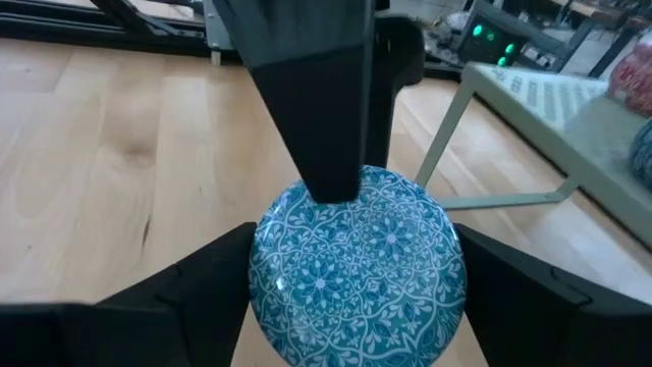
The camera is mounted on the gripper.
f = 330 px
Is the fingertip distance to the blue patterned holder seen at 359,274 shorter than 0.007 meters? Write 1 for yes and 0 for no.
0
